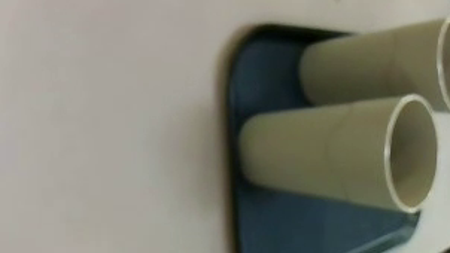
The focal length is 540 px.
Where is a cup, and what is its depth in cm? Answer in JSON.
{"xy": [358, 152], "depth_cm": 37.9}
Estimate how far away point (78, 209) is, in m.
0.357
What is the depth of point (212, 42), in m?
0.449
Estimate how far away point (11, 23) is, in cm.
31.0
